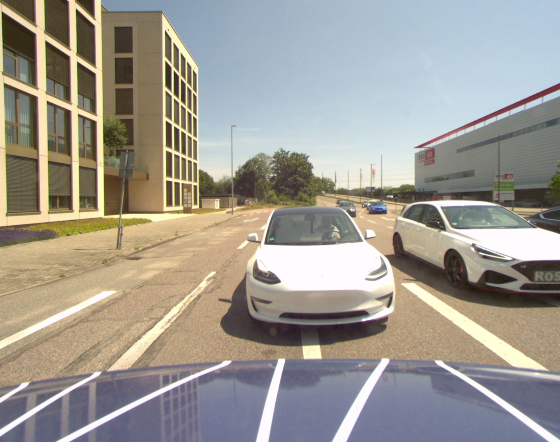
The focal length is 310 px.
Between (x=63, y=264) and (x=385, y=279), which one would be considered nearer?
(x=385, y=279)

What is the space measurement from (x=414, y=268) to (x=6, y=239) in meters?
14.2

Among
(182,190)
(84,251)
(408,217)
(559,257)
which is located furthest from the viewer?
(182,190)

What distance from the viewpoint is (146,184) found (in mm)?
35106

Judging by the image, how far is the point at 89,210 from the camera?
72.8 feet

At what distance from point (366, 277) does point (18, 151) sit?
1970 cm

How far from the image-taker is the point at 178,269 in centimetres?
836

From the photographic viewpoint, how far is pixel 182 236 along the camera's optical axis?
1572cm

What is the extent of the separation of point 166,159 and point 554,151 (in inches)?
3666

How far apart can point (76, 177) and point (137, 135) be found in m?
16.1

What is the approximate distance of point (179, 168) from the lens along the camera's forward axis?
40.3m

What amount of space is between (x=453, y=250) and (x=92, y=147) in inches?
971

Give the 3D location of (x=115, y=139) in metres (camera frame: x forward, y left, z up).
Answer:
(31.30, 16.88, 8.42)

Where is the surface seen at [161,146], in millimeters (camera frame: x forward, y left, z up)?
(34730, 13555, 8517)

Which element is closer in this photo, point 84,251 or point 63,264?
point 63,264

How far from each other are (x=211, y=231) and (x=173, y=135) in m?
24.0

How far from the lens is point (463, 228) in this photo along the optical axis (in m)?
6.61

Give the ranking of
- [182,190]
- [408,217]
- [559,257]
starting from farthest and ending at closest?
[182,190] > [408,217] > [559,257]

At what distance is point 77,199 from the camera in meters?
20.5

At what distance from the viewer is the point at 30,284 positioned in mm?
7164

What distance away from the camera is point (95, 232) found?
1602 cm

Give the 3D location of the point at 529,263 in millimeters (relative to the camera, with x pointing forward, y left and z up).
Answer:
(4403, -3563, -607)

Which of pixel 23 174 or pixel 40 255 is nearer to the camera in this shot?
pixel 40 255
